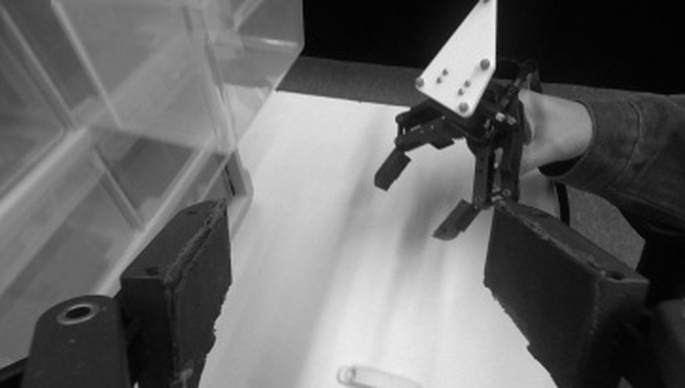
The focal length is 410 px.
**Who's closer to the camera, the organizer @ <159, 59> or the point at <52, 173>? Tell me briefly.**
The organizer @ <159, 59>, I think.

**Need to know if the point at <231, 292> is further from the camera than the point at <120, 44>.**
yes

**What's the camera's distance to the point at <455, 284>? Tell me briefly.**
About 39.8 cm from the camera.

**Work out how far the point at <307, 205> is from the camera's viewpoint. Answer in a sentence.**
It's about 46.4 cm away.

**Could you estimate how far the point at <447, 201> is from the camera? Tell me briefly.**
Depth: 46.3 cm.

